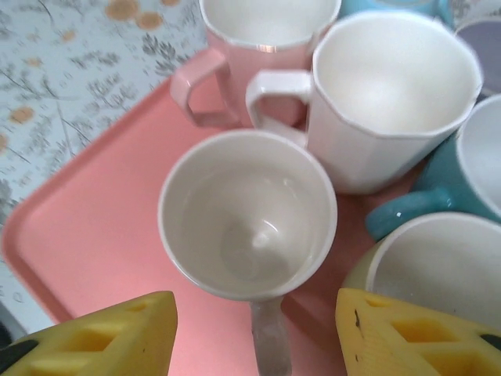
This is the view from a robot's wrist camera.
Query: If the camera image were flipped horizontally, on which side of the faceted white mug at 391,87 would the pink mug at 266,23 appear, left or right?
Result: Right
Query: To avoid crossing, the arm entering from the image's left edge should take which object, the pink mug at 266,23 or the faceted white mug at 391,87?
Result: The pink mug
